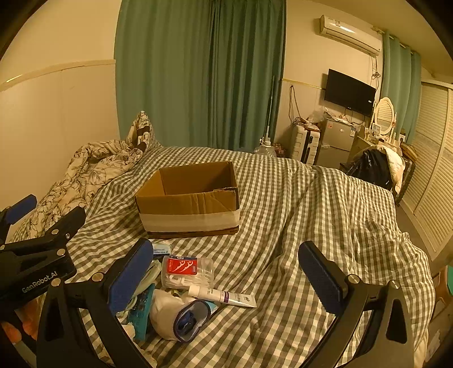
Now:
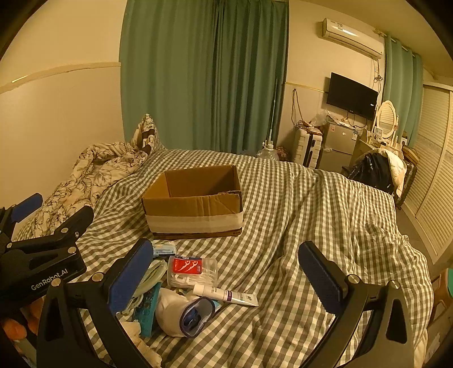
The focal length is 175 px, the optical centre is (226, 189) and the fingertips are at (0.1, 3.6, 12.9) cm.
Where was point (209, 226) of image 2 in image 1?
[205, 224]
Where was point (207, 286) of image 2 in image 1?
[203, 287]
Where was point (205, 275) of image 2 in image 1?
[201, 276]
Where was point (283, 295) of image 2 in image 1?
[282, 296]
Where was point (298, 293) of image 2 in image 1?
[298, 294]
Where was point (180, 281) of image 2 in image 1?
[175, 282]
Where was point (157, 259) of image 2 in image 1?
[153, 259]
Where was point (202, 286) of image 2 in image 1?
[198, 287]
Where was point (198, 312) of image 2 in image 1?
[193, 315]
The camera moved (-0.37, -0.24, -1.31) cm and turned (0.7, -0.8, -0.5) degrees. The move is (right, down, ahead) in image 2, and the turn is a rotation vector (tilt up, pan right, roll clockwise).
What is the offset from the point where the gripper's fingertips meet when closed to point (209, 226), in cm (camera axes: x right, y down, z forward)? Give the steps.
In image 1: (205, 224)
Lens distortion: small
Without the rotation = (205, 224) rotated by (-0.7, 0.8, 0.5) degrees = (207, 226)
Disparity in x = 207 - 209 = -2 px, too small to triangulate
Estimated depth ~ 37.3 cm
Right of the camera = (x - centre x) * depth / focal length = (209 - 226) * 37.3 / 175 = -3.6 cm
Down from the camera = (y - centre y) * depth / focal length = (226 - 189) * 37.3 / 175 = 7.9 cm
From the fingertips = (right, down, depth) - fingertips = (-3.6, 7.9, 37.3) - (0.1, 3.6, 12.9) = (-3.7, 4.3, 24.4) cm
Is that point where the fingertips would close? no
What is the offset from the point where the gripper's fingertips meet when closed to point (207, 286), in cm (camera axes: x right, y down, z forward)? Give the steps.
In image 1: (203, 287)
Lens distortion: too large to triangulate
Estimated depth ~ 25.8 cm
Right of the camera ~ -3.1 cm
Down from the camera ~ 16.1 cm
From the fingertips = (right, down, depth) - fingertips = (-3.1, 16.1, 25.8) - (0.1, 3.6, 12.9) = (-3.2, 12.5, 12.9) cm
Is that point where the fingertips would close? no
